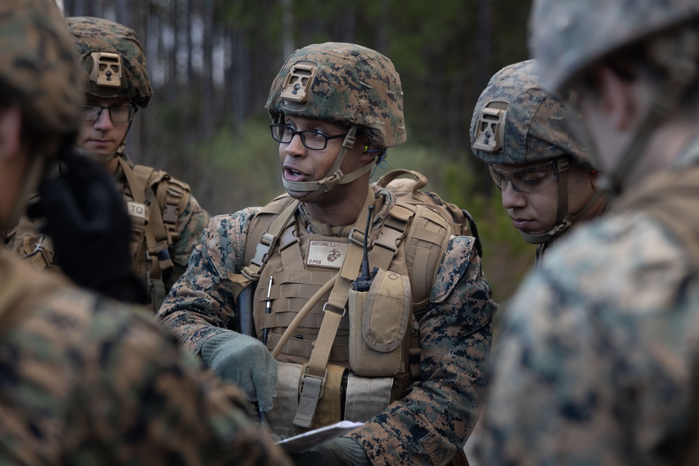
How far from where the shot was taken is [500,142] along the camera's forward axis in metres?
3.81

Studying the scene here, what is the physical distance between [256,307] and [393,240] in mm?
746

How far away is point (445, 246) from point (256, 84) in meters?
34.0

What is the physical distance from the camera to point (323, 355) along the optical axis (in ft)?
12.0

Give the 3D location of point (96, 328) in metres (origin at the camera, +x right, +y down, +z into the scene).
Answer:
(-0.47, 0.18, 1.51)

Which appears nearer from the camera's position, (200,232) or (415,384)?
(415,384)

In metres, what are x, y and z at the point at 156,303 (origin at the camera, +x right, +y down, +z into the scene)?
(-1.19, 0.44, 4.98)

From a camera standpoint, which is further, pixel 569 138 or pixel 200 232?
pixel 200 232

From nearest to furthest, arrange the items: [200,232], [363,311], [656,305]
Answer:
[656,305]
[363,311]
[200,232]

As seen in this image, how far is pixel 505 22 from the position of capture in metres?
25.9

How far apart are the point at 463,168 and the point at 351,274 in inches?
642

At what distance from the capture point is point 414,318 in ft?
12.3

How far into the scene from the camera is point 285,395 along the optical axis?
3.61m

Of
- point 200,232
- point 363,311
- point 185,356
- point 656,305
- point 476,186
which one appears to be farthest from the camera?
point 476,186

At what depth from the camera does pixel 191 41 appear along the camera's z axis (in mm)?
34188

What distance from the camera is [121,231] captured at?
197cm

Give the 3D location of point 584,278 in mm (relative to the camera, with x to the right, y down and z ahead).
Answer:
(427, 83, 1466)

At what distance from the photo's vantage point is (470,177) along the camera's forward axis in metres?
17.6

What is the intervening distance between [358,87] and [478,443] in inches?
105

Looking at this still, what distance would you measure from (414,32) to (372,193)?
23950mm

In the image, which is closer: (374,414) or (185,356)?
(185,356)

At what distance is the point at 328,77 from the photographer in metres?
3.98

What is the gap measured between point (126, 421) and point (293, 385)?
7.00ft
